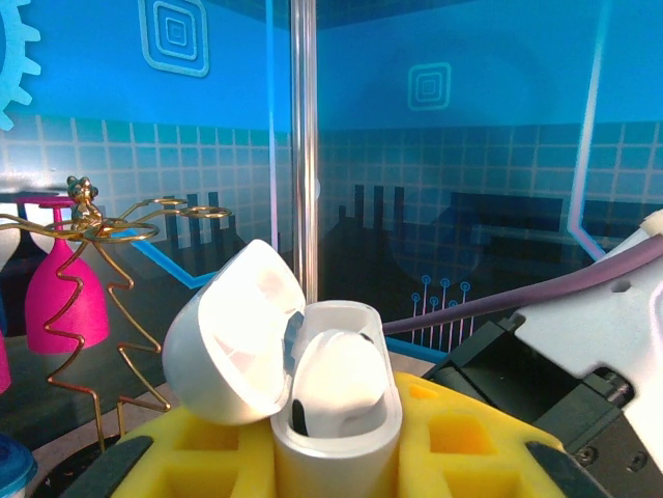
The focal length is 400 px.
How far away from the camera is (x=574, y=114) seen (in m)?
0.59

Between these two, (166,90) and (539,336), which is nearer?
(539,336)

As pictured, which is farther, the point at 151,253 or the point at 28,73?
the point at 151,253

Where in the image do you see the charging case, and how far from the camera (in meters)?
(337,441), 0.058 meters

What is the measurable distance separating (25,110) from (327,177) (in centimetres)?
51.7

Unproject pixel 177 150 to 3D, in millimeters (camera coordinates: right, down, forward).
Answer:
(-237, -150, 619)

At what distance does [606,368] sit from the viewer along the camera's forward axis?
12.2 centimetres

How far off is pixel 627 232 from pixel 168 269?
2.258 ft

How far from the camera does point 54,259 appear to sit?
439 millimetres

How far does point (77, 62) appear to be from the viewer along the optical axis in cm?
49.1

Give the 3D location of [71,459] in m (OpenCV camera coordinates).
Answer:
(-0.292, 0.237, 0.449)

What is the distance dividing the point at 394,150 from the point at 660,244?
63.6cm

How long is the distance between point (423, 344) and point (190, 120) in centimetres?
58.3

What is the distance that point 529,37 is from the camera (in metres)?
0.60

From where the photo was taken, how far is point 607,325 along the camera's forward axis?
132 millimetres

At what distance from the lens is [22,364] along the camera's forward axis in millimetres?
481

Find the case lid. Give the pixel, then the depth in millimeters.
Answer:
(233, 337), 63 millimeters

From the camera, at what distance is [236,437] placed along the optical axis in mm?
66

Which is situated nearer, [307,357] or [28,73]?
[307,357]
